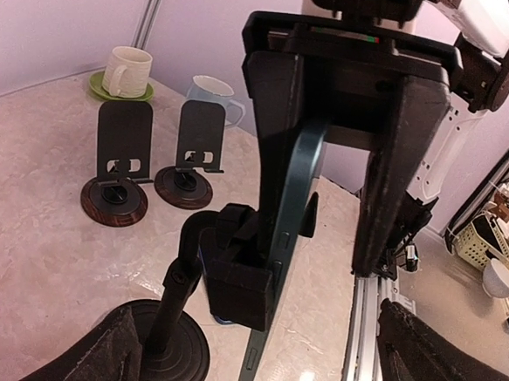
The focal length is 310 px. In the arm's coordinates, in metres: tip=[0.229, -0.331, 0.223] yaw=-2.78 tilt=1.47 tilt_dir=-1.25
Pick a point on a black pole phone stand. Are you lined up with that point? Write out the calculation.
Black pole phone stand: at (114, 200)
Spot straight below the gripper: below the picture
Gap right in the picture: about -0.113 m
Gap up in the picture: about 0.247 m
Picture right, in the arm's axes = (cos(yaw), sin(yaw)) = (cos(-2.78), sin(-2.78)) = (-0.935, -0.354)
Picture up, in the arm's axes = (-sin(yaw), cos(yaw)) = (0.354, -0.935)
Move = gap right * picture right + gap up * picture up = -0.113 * (-0.935, -0.354) + 0.247 * (0.354, -0.935) = (0.193, -0.191) m
Target = tip + move = (0.229, -0.331) + (0.193, -0.191) = (0.422, -0.522) m
Distance to move = sqrt(0.193^2 + (-0.191)^2) = 0.272 m
Lined up (within 0.02 m)? 0.272 >= 0.02, so no
